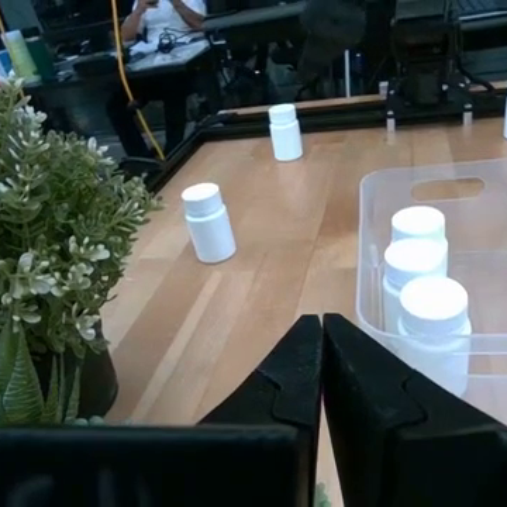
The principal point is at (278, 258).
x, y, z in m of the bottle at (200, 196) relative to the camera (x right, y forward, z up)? (-0.073, 0.431, 0.058)
